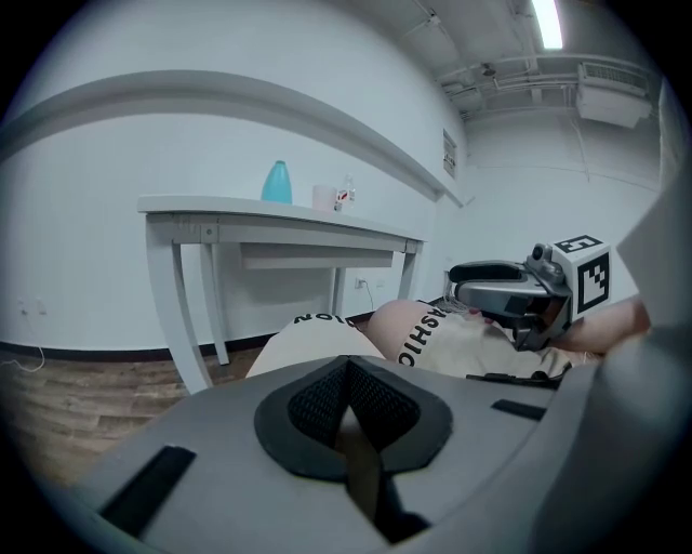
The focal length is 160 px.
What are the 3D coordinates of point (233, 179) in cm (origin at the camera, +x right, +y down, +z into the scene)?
(-56.1, -49.1, 65.1)

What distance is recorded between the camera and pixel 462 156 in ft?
5.381

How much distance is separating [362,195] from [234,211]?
1.059m

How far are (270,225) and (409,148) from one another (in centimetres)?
137.7

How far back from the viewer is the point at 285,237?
0.321m

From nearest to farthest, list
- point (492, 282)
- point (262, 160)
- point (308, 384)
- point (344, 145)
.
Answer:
1. point (308, 384)
2. point (492, 282)
3. point (262, 160)
4. point (344, 145)

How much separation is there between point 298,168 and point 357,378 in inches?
41.05

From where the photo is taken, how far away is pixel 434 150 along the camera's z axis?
4.134 feet

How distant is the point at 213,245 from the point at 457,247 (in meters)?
2.583

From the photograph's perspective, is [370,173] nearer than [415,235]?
No

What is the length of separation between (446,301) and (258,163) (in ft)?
8.531

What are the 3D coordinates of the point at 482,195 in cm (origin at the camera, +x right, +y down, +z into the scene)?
(185.1, -110.2, 168.1)

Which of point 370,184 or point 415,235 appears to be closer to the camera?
point 415,235

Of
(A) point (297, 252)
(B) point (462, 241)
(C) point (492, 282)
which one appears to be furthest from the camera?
(B) point (462, 241)

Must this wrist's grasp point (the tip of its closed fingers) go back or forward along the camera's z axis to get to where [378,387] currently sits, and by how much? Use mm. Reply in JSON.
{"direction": "back", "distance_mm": 37}

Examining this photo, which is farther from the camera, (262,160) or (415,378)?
(262,160)

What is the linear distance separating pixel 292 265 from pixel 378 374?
351 mm

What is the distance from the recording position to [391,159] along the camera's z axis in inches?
46.53

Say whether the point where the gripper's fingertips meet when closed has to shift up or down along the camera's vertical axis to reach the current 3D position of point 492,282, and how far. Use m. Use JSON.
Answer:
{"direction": "up", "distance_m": 0.047}

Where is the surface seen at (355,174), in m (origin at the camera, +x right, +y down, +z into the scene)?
(0.070, -0.719, 1.038)

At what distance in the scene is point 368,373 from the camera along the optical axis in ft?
0.277

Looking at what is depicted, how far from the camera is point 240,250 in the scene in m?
0.306

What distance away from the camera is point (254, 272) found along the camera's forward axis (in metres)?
0.823

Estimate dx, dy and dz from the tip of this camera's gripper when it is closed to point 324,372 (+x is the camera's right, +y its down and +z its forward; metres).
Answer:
(-0.020, 0.002, -0.024)

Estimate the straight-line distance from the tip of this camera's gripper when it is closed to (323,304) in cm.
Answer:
105.1

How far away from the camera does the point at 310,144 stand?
0.816 meters

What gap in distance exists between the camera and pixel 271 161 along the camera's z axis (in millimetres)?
733
